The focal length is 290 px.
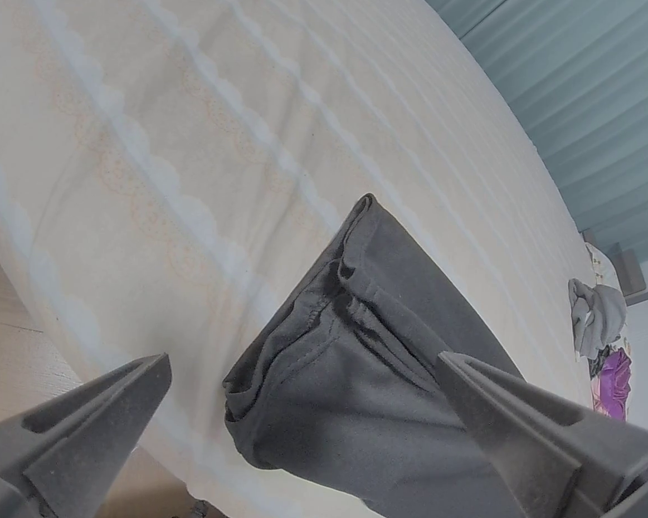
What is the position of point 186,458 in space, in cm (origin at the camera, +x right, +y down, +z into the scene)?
(-6.0, 9.3, 11.1)

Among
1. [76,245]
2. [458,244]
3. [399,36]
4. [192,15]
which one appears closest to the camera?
[76,245]

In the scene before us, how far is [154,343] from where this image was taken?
0.115m

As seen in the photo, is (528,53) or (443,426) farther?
(528,53)

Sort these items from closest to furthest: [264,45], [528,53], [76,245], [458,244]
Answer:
[76,245], [264,45], [458,244], [528,53]

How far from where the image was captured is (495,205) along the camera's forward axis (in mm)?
409

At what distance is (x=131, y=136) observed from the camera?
0.412 feet

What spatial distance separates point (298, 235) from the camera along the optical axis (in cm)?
17.5

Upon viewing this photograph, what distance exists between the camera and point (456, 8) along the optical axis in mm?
1046

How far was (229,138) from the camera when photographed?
0.538ft

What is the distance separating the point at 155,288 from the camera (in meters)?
0.120

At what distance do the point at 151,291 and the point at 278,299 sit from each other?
0.213 feet

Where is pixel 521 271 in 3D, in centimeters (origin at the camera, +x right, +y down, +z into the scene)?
(29.8, 2.6, 39.5)

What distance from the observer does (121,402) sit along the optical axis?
0.065 meters

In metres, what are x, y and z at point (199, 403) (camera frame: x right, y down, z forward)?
(-0.055, 0.067, 0.120)

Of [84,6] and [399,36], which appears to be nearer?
[84,6]

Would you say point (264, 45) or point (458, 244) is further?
point (458, 244)

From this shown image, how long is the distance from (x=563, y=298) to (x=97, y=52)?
2.678 feet

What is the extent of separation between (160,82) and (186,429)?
0.634ft

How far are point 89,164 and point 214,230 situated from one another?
0.240 ft

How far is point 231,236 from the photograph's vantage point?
0.149m

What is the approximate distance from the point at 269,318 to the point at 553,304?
1.855 ft

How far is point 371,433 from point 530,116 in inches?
67.11
